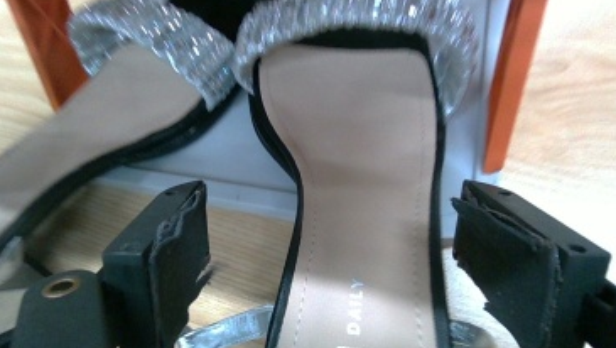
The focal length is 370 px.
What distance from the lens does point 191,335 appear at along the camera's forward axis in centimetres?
15.4

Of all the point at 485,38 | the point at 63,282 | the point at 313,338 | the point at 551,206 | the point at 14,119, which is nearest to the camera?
the point at 63,282

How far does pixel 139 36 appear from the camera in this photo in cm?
17.3

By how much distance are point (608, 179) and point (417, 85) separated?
0.277 ft

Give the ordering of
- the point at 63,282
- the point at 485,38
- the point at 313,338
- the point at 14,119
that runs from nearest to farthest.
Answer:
the point at 63,282 < the point at 313,338 < the point at 485,38 < the point at 14,119

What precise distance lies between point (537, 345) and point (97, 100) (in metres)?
0.22

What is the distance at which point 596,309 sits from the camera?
6.6 cm

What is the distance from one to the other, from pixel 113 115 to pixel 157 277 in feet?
0.51

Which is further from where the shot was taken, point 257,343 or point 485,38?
point 485,38

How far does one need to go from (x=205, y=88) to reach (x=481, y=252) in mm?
146

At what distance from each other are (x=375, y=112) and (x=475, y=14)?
0.267 feet

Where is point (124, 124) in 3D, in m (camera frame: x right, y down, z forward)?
(-0.096, -0.026, 0.189)

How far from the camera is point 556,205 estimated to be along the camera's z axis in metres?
0.15

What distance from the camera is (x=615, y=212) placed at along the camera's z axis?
0.471 feet

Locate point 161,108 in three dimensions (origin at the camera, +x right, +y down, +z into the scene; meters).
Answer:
(-0.078, -0.034, 0.192)

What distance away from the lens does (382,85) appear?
16.0 centimetres

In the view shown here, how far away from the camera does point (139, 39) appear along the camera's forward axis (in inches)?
6.83

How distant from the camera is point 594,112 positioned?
161mm

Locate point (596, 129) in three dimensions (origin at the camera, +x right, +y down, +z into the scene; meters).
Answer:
(0.122, -0.019, 0.158)

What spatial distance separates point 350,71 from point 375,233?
78 millimetres

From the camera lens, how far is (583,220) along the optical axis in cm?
14.5

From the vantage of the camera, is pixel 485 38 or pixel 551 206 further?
pixel 485 38
